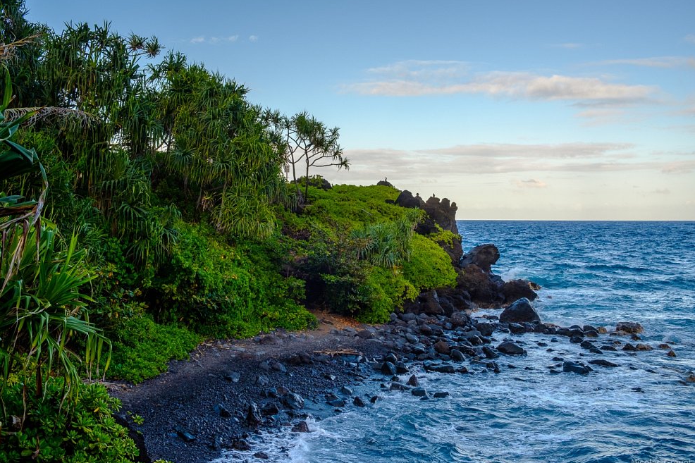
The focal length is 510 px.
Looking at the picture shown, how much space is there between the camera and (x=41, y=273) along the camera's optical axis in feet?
19.2

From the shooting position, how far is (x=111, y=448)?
23.4 ft

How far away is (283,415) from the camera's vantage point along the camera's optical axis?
40.2 feet

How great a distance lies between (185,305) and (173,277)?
0.99 metres

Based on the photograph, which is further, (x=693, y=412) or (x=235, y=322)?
(x=235, y=322)

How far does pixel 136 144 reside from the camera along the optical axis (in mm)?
20134

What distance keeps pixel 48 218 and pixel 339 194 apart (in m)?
29.0

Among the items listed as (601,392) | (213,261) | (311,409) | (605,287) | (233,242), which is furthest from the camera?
(605,287)

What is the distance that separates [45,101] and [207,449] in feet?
48.9

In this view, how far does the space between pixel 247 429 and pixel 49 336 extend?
6211 millimetres

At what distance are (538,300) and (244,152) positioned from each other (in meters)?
21.2

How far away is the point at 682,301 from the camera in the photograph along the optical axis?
32614 millimetres

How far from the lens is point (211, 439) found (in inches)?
413

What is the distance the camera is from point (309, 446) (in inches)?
430

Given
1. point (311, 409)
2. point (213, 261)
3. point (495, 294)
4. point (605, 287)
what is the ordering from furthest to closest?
1. point (605, 287)
2. point (495, 294)
3. point (213, 261)
4. point (311, 409)

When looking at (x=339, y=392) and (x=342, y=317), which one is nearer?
(x=339, y=392)

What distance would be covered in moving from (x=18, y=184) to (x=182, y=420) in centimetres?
627

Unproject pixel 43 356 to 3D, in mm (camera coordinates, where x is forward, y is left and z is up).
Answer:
(8525, 5042, -2079)

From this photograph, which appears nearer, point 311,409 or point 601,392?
point 311,409

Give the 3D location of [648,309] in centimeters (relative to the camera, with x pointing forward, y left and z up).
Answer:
(3024, -1771, -456)

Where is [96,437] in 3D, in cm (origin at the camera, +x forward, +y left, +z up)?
(711, 347, -285)

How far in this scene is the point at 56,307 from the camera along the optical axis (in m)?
6.10

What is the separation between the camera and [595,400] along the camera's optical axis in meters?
14.7
